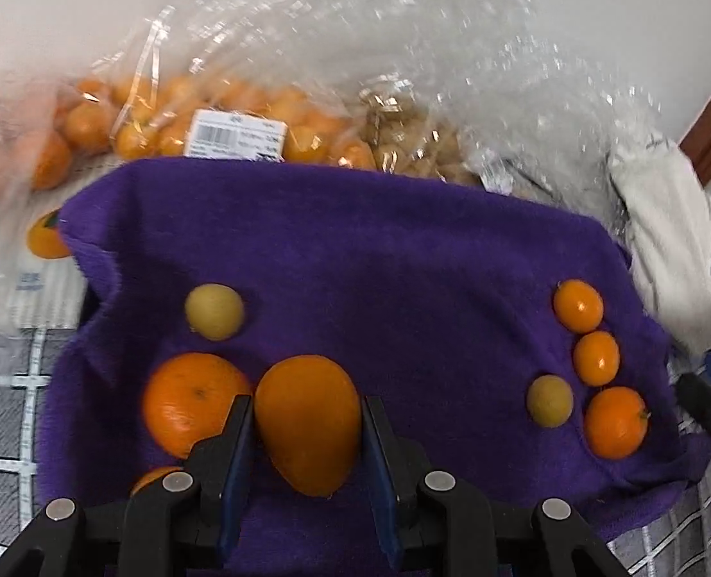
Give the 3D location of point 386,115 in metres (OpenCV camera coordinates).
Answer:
(0.024, -0.121, 0.258)

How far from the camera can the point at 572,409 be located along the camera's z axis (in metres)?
0.182

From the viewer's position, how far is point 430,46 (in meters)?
0.251

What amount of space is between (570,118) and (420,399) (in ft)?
0.968

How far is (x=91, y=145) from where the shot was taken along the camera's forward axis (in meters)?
0.202

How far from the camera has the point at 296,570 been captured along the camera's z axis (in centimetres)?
12.4

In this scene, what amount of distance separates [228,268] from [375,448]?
12.9 centimetres

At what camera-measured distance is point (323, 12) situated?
8.56 inches

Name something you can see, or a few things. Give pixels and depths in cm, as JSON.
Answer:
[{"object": "orange fruit", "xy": [308, 420], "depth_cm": 9.8}]

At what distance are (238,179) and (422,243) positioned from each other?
0.366 ft

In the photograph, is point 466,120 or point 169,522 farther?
point 466,120

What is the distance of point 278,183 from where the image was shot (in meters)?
0.194

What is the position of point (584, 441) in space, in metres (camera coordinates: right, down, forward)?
(0.138, 0.086, 0.192)

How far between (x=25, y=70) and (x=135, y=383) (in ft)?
0.938

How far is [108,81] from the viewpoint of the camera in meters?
0.205

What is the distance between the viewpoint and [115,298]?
123mm

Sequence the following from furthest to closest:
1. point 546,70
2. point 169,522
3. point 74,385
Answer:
point 546,70
point 74,385
point 169,522

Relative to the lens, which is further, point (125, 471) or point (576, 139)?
point (576, 139)
